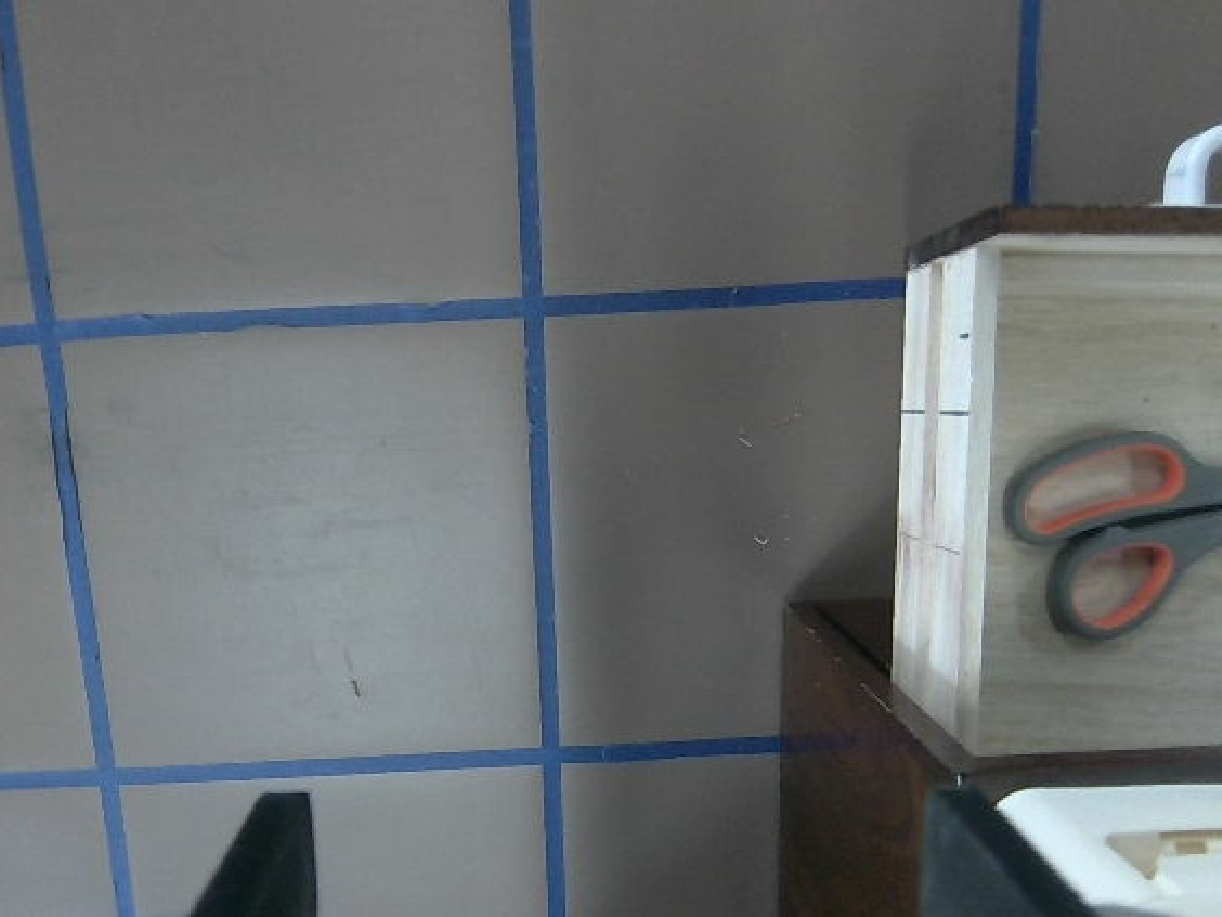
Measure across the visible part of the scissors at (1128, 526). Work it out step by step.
Physical size: about 7.0 cm
Edge pixels: (1087, 438), (1163, 602)
Size in pixels = sqrt((1163 - 1087)^2 + (602 - 438)^2) = 181 px
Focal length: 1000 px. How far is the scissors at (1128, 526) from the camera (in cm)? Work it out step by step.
Depth = focal length * physical size / size in pixels = 1000 * 7.0 / 181 = 38.7 cm
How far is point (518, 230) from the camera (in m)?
0.498
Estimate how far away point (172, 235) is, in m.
0.496
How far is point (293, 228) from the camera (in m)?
0.497
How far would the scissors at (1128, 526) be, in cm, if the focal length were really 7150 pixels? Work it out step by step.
Depth = focal length * physical size / size in pixels = 7150 * 7.0 / 181 = 276.5 cm
